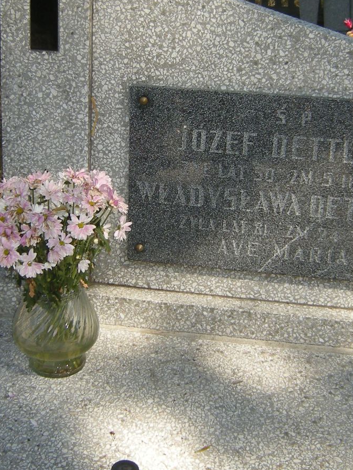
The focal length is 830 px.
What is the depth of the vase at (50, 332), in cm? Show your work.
Edge pixels: (66, 295), (66, 377)
True span ≈ 13.6 cm
Span in pixels = 377 − 295 = 82 px
Distance = focal length × true span ÷ span in pixels = 830 × 13.6 ÷ 82 = 137.7 cm
